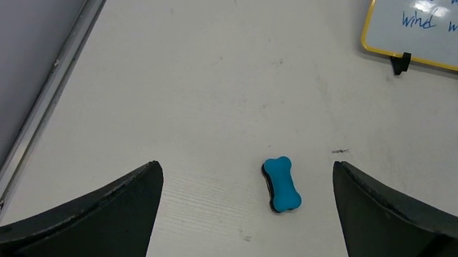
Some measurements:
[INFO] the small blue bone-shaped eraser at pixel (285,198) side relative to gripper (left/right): right
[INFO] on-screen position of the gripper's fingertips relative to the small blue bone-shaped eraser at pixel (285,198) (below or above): above
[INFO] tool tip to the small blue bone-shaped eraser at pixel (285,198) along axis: 11.6 centimeters
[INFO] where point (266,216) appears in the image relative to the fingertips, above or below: below
